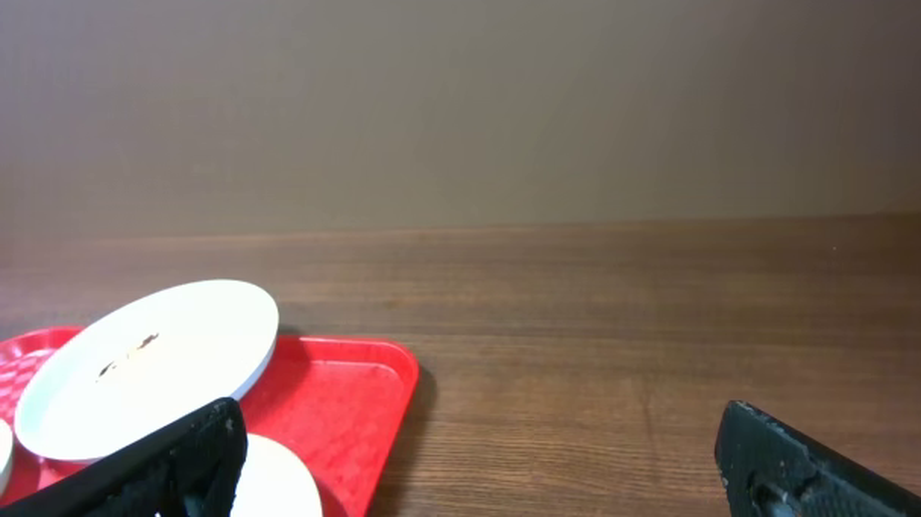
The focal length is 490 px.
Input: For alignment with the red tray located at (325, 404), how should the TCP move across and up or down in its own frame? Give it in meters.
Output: left by 0.114 meters, down by 0.183 meters
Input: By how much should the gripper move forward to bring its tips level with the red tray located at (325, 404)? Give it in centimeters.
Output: 20.2 centimeters
